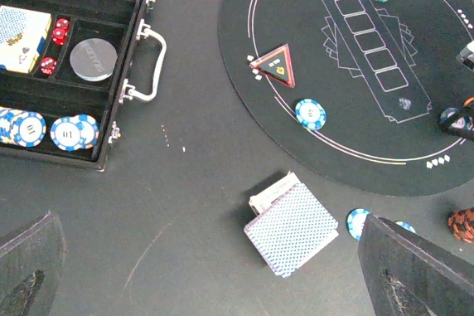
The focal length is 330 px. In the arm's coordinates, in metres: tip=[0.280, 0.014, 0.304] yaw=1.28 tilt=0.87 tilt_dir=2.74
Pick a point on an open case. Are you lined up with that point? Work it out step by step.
Open case: at (122, 79)
Spot straight below the gripper: (179, 257)
Offset right in the image ≈ -0.081 m
Offset up in the image ≈ 0.201 m
Image right, in the arm's axes = (cos(yaw), sin(yaw)) = (cos(1.28), sin(1.28)) = (0.287, 0.958)
Image up, in the arm's axes = (-sin(yaw), cos(yaw)) = (-0.958, 0.287)
Move = offset right · image right + offset up · image up = -0.081 · (0.287, 0.958) + 0.201 · (-0.958, 0.287) = (-0.216, -0.020) m
Goal = tip + move = (0.280, 0.014) + (-0.216, -0.020) = (0.064, -0.006) m
Distance to move = √((-0.216)² + (-0.020)²) = 0.217 m
Lined up (within 0.02 m)? 0.217 ≥ 0.02, so no
